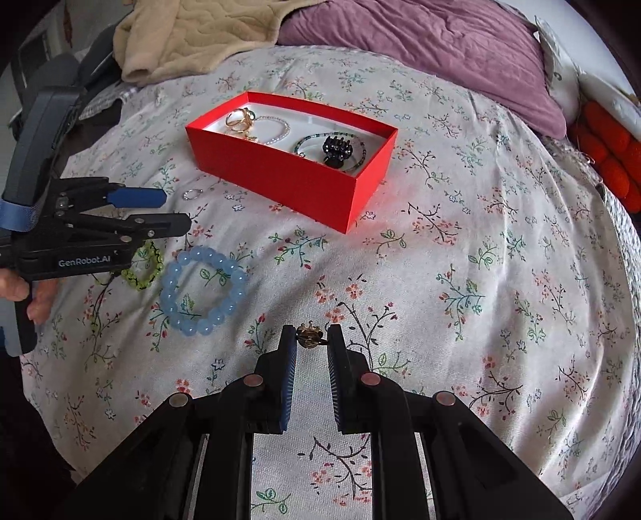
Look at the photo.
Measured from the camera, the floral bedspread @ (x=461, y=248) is 18.1 centimeters away.
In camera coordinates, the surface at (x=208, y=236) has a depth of 19.1 centimeters.
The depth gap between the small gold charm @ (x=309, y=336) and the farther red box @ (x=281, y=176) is 5.4 centimeters.
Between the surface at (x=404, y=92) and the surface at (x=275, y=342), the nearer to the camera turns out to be the surface at (x=275, y=342).
